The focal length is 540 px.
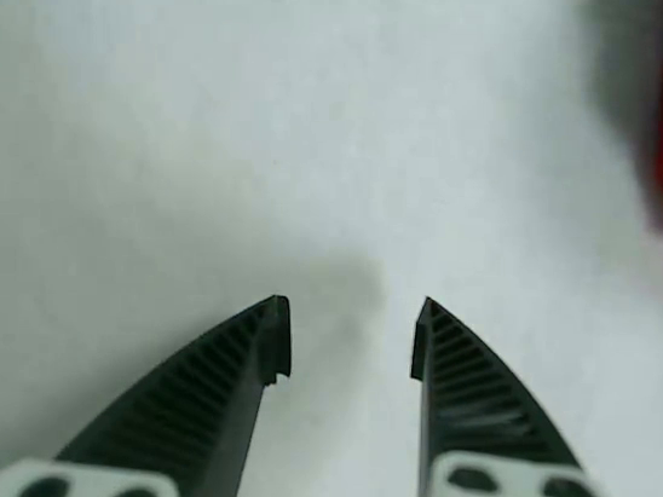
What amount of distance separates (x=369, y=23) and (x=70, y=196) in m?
0.08

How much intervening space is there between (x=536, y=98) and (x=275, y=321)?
3.56 inches

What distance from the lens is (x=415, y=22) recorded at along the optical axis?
0.14m

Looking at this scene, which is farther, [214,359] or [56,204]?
[56,204]

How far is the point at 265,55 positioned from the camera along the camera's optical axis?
0.13 meters

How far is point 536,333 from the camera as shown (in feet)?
0.46

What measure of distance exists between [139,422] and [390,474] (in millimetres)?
70

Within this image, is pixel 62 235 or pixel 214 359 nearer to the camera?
pixel 214 359

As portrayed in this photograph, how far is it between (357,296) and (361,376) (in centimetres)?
1.9

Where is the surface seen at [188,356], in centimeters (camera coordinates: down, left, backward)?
(2.0, 2.7, -10.2)

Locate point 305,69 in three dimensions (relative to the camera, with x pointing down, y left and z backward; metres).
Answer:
(-0.044, 0.006, -0.135)

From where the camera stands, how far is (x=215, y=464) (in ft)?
0.28

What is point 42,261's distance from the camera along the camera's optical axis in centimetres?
12.4

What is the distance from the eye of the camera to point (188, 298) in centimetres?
12.9

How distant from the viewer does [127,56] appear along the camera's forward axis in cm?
12.8

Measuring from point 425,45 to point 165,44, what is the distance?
6.5 centimetres

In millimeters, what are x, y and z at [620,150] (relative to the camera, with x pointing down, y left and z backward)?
(-26, -77, -147)

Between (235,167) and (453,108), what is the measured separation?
0.06 metres

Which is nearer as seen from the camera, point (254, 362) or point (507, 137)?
point (254, 362)

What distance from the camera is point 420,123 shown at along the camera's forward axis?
0.455 ft

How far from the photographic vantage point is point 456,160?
0.14 metres
